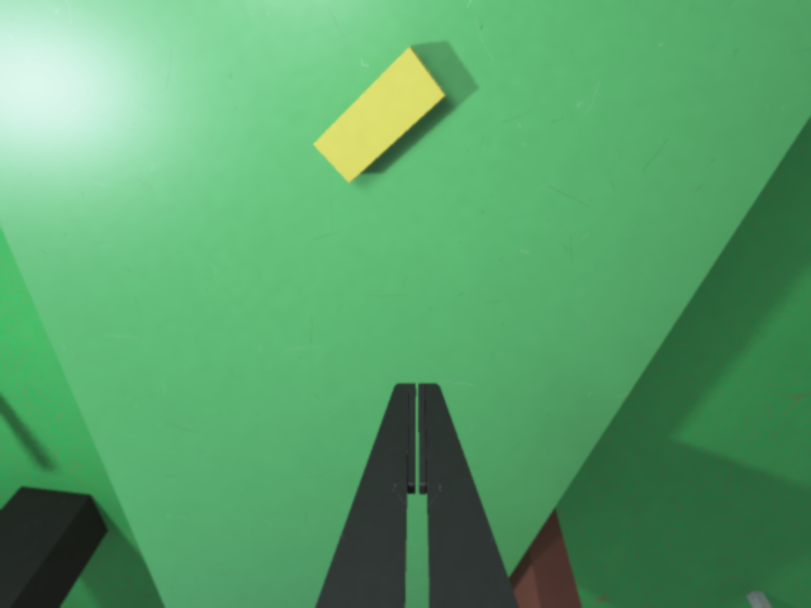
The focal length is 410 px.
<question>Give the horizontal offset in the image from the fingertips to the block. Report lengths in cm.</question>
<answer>Probably 2.8 cm to the left.</answer>
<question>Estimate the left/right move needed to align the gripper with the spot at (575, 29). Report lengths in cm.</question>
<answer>About 11.3 cm to the right, I think.</answer>
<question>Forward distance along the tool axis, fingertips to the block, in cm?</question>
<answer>23.8 cm in the pointing direction.</answer>
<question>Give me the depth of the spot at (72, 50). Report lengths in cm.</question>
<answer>Depth: 31.5 cm.</answer>
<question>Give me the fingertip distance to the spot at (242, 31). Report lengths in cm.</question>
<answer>Close to 31.0 cm.</answer>
